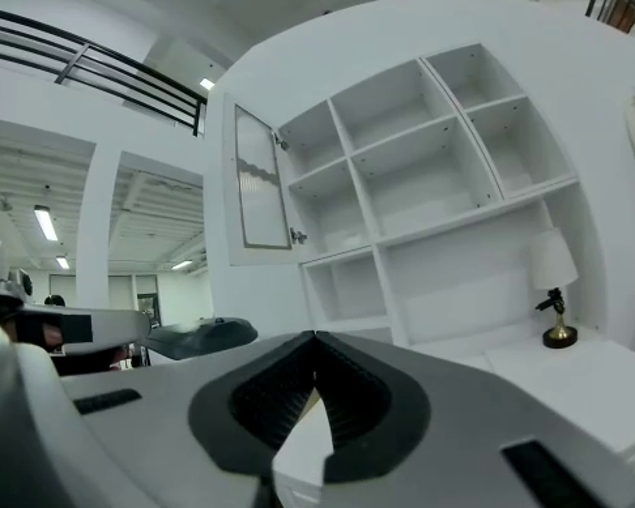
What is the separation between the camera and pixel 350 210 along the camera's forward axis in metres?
0.875

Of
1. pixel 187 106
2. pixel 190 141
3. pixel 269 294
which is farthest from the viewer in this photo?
pixel 187 106

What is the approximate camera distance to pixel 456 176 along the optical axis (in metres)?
0.657

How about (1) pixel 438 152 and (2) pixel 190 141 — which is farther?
(2) pixel 190 141

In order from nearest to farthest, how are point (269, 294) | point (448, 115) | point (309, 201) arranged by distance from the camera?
point (448, 115), point (309, 201), point (269, 294)

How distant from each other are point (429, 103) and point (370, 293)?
85.0 cm

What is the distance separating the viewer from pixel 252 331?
3.057 ft

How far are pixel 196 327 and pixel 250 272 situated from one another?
526mm

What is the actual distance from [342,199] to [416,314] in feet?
1.948

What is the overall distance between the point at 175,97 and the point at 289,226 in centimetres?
259.4

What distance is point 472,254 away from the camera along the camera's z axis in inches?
25.12

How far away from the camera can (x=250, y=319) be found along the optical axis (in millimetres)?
1242

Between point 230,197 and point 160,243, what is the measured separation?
4371 millimetres

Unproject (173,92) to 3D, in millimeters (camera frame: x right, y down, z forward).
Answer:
(-1809, -1990, 1660)

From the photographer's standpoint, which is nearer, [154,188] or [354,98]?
[354,98]

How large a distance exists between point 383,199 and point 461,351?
699mm

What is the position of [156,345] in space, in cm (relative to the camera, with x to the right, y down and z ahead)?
(-67.1, 39.4, 65.5)

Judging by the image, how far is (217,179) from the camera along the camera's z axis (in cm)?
148.2

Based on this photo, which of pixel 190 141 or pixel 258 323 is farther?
pixel 190 141

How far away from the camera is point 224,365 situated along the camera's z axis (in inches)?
2.80

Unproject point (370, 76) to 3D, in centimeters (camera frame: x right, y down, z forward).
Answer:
(20.8, -68.4, 58.2)

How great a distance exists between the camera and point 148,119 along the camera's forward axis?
1229 mm

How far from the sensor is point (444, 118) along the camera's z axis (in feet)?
1.558
